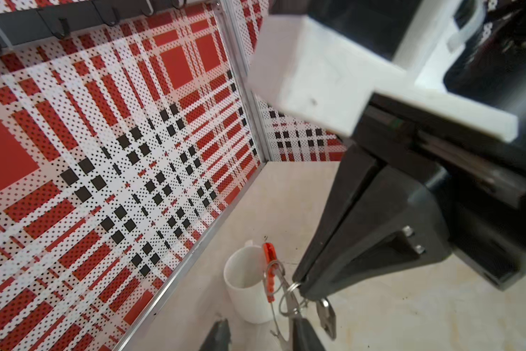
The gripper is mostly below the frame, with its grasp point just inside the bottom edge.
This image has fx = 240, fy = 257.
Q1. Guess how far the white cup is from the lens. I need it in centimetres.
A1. 41.5 cm.

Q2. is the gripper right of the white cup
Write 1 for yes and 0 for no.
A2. 1

